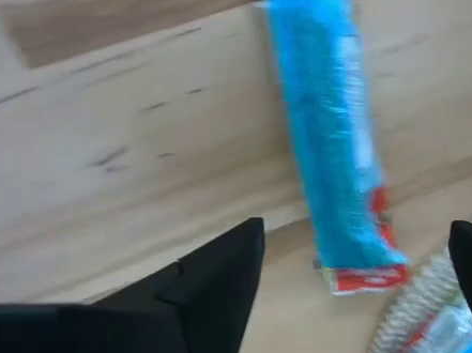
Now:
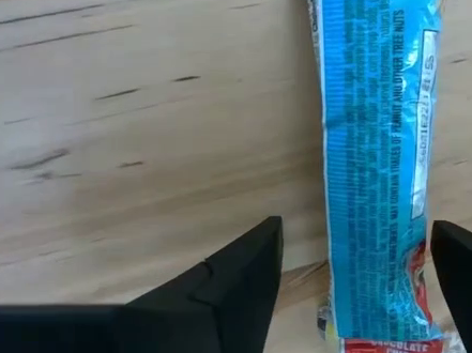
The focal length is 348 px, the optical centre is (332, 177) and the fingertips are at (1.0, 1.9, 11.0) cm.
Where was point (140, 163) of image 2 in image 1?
[170, 154]
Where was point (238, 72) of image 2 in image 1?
[229, 82]
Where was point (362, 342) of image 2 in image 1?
[349, 275]
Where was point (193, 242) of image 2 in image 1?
[218, 207]
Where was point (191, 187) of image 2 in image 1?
[209, 167]
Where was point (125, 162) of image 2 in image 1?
[160, 154]
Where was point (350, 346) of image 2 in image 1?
[341, 278]
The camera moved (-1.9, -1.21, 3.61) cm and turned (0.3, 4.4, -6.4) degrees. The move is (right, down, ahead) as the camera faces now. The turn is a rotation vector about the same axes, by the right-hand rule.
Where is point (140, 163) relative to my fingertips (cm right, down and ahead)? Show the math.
In image 1: (170, 154)
Lens distortion: small
Corrected for the turn = (170, 154) rotated by (-0.3, -4.4, 6.4) degrees = (140, 135)
Shift in y = 135 − 163 = -28 px
Pixels from centre = 135 − 177 = -42 px
Depth = (focal length × move down − pixels from centre × move ahead) / shift = (348 × (-1.21) − (-42) × 3.61) / (-28) = (-421.08 − (-151.62)) / (-28) = -269.46 / (-28) = 9.6 cm
Right of the camera = (x − centre x) × depth / focal length = (140 − 332) × 9.6 / 348 = -5.3 cm
Down from the camera = (y − centre y) × depth / focal length = (163 − 177) × 9.6 / 348 = -0.4 cm
Offset = (right, down, depth) − fingertips = (-5.3, -0.4, 9.6) − (1.0, 1.9, 11.0) = (-6.3, -2.3, -1.4) cm
Between the fingers? no
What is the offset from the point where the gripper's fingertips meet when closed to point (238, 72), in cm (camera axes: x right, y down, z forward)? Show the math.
In image 1: (229, 82)
Lens distortion: small
Corrected for the turn = (229, 82) rotated by (-0.3, -4.4, 6.4) degrees = (211, 69)
Shift in x = 211 − 238 = -27 px
Pixels from centre = 211 − 332 = -121 px
Depth = (focal length × move right − pixels from centre × move ahead) / shift = (348 × (-1.9) − (-121) × 3.61) / (-27) = (-661.2 − (-436.81)) / (-27) = -224.39 / (-27) = 8.3 cm
Right of the camera = (x − centre x) × depth / focal length = (238 − 332) × 8.3 / 348 = -2.2 cm
Down from the camera = (y − centre y) × depth / focal length = (72 − 177) × 8.3 / 348 = -2.5 cm
Offset = (right, down, depth) − fingertips = (-2.2, -2.5, 8.3) − (1.0, 1.9, 11.0) = (-3.2, -4.4, -2.7) cm
Between the fingers? no
